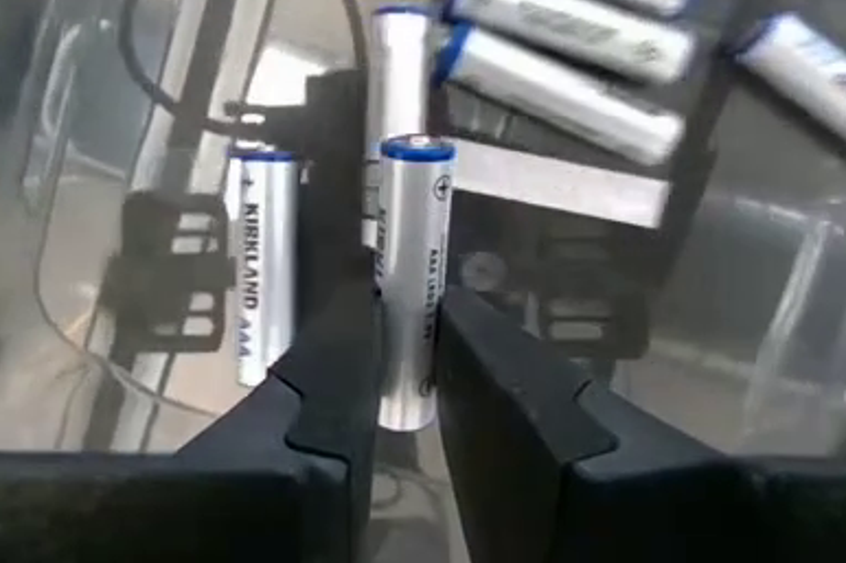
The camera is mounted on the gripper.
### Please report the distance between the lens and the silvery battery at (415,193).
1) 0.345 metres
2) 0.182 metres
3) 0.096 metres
3

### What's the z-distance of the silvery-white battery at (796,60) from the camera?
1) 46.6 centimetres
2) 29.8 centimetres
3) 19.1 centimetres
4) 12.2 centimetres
4

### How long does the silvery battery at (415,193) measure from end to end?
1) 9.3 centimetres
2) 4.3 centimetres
2

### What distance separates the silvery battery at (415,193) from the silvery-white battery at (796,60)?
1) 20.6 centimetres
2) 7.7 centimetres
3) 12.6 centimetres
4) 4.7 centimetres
2

